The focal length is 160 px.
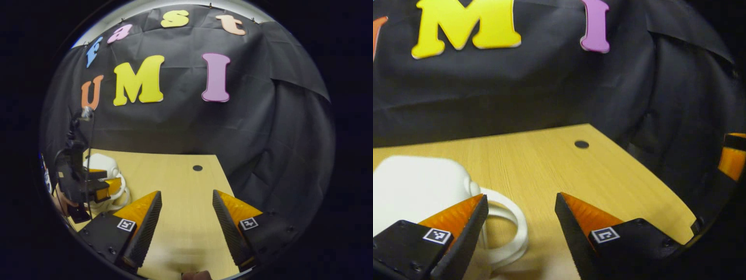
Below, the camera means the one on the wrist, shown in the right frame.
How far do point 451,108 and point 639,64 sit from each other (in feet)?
2.511

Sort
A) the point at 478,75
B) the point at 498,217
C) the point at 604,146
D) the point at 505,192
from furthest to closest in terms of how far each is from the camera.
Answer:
the point at 604,146
the point at 478,75
the point at 505,192
the point at 498,217

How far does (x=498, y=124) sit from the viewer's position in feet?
1.590

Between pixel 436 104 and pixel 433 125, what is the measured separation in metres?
0.083

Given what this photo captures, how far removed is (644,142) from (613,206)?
1.889ft

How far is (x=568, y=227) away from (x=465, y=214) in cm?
8.1

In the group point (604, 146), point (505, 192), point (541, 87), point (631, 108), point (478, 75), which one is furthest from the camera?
point (631, 108)

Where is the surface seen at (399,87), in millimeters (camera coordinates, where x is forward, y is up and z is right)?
(248, 181, -466)

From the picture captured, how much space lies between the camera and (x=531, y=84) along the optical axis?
45.5 cm

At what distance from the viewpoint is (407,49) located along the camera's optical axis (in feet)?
0.663

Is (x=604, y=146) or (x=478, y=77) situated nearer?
(x=478, y=77)

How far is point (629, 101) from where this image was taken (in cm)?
63.9

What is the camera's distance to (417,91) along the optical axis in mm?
293

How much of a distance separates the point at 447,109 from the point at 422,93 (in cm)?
10.3

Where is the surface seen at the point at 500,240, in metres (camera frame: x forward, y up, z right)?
(0.207, -0.205, -0.089)

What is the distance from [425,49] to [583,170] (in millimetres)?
604

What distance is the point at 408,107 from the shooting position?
297mm

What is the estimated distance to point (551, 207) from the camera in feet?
0.986

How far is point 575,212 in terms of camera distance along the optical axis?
0.364ft

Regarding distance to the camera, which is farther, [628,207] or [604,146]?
[604,146]

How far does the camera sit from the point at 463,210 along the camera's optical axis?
0.093 meters

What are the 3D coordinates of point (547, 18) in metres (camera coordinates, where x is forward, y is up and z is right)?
(0.343, 0.423, -0.008)
